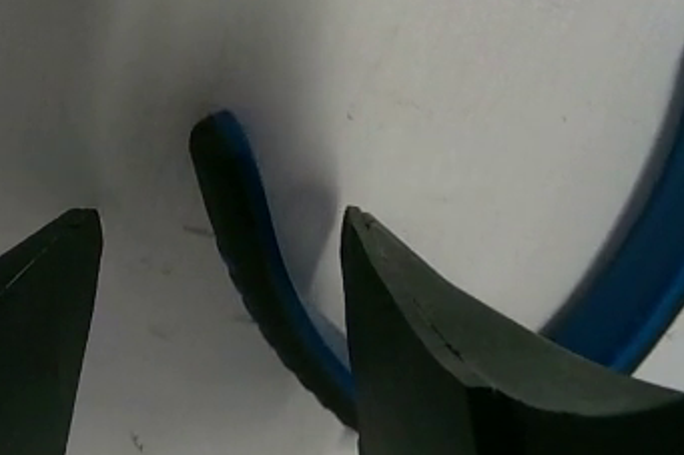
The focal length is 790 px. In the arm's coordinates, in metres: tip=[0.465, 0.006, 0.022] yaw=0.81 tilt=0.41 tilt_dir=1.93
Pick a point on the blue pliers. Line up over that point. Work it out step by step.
Blue pliers: pixel (632, 297)
Going straight down, the gripper lands at: (218, 221)
Offset right in the image ≈ 0.091 m
Offset up in the image ≈ -0.027 m
Image right, in the arm's axes = (cos(yaw), sin(yaw)) = (cos(0.81), sin(0.81)) = (0.689, 0.724)
Image up, in the arm's axes = (-sin(yaw), cos(yaw)) = (-0.724, 0.689)
Move = offset right × image right + offset up × image up = 0.091 × (0.689, 0.724) + (-0.027) × (-0.724, 0.689) = (0.082, 0.047) m
New position = tip + move = (0.465, 0.006) + (0.082, 0.047) = (0.547, 0.053) m
Length of the move = √(0.082² + 0.047²) = 0.095 m
Lined up to begin with (within 0.02 m)? 0.095 ≥ 0.02, so no
